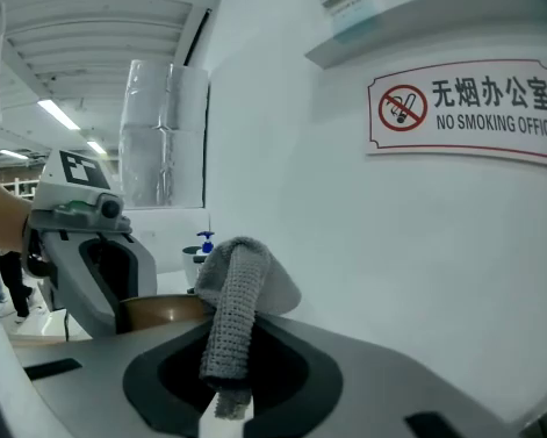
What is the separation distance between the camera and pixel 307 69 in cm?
29.2

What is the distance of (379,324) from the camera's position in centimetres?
21.7

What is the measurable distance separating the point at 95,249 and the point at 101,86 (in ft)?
8.966

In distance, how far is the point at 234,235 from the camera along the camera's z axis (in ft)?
1.766

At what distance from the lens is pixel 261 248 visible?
11.1 centimetres

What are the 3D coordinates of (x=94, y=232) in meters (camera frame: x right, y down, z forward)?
(-0.159, 0.013, 0.108)

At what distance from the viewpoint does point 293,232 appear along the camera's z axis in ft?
1.151

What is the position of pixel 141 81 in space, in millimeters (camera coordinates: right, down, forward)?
(-519, -581, 484)

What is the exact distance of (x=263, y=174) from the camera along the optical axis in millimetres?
420

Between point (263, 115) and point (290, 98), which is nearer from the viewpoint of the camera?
point (290, 98)

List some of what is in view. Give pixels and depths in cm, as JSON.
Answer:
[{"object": "grey knitted cloth", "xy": [237, 299], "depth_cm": 8.5}, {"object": "bowl", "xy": [162, 310], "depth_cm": 7.8}]

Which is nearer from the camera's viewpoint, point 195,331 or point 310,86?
point 195,331

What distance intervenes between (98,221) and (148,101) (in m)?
0.726

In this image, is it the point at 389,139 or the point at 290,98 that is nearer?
the point at 389,139

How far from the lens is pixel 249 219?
0.472m

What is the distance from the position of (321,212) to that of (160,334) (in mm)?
281

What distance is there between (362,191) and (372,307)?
0.544 feet

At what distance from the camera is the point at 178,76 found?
574mm
